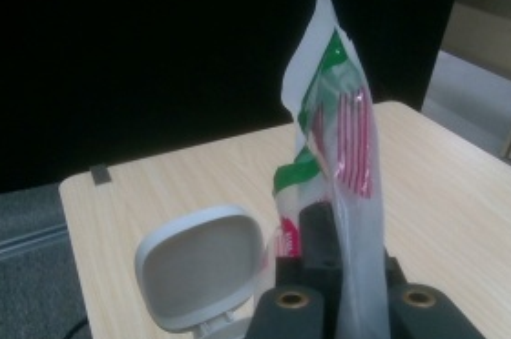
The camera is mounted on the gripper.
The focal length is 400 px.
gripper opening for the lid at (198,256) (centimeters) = 7.3
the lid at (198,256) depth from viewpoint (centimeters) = 21.8
